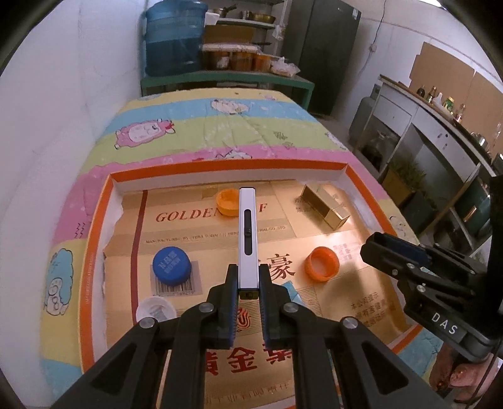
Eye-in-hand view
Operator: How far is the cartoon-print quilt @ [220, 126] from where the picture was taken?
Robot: It's 31.2 cm away.
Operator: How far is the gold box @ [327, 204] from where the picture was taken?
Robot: It's 19.3 cm away.
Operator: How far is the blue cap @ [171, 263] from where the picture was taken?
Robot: It's 13.2 cm away.
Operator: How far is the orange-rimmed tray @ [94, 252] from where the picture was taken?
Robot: It's 12.3 cm away.
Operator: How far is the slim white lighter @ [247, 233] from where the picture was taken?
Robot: It's 11.9 cm away.
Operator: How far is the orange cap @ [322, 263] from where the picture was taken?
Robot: It's 16.3 cm away.
